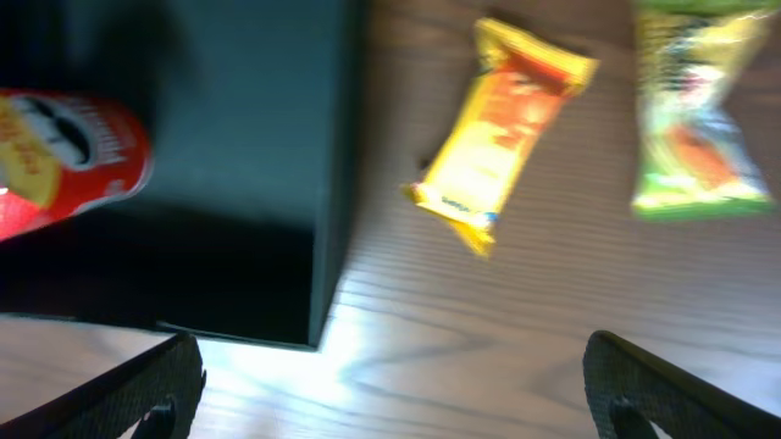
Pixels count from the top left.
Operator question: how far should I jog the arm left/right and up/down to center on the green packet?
right: 15.5cm, then up: 7.2cm

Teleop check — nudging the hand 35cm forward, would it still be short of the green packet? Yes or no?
no

